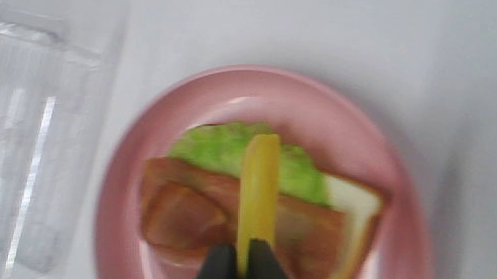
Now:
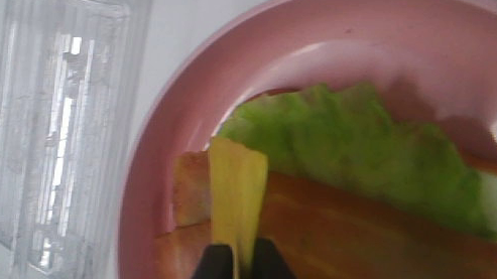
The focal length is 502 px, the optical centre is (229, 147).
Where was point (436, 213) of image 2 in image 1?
[299, 195]
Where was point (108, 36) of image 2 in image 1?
[85, 77]
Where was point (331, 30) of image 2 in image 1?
[247, 90]
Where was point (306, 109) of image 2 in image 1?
[231, 135]
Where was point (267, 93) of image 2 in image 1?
[204, 125]
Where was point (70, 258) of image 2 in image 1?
[40, 242]
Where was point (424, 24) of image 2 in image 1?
[298, 92]
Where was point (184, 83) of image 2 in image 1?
[151, 115]
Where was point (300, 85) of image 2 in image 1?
[224, 122]
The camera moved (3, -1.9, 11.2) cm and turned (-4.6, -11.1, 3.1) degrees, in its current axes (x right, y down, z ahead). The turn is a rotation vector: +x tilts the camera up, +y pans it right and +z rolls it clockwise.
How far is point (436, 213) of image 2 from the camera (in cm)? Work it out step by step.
Same point in image 1: (299, 195)
Lens distortion: small
Corrected for the turn = (299, 195) rotated by (4.6, 11.1, -3.1) degrees = (403, 149)
Disparity in y = 149 - 213 = -64 px
Pixels from centre = 149 - 147 = 2 px
Depth = (focal length * move down - pixels from centre * move ahead) / disparity = (502 * (-1.9) - 2 * 11.2) / (-64) = (-953.8 - 22.4) / (-64) = -976.2 / (-64) = 15.3 cm
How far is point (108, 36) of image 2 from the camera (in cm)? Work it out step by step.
Same point in image 1: (85, 77)
Lens distortion: small
Corrected for the turn = (85, 77) rotated by (4.6, 11.1, -3.1) degrees = (180, 44)
Disparity in x = 180 - 108 = 72 px
Pixels from centre = 180 - 229 = -49 px
Depth = (focal length * move right - pixels from centre * move ahead) / disparity = (502 * 3 - (-49) * 11.2) / 72 = (1506 - (-548.8)) / 72 = 2054.8 / 72 = 28.5 cm
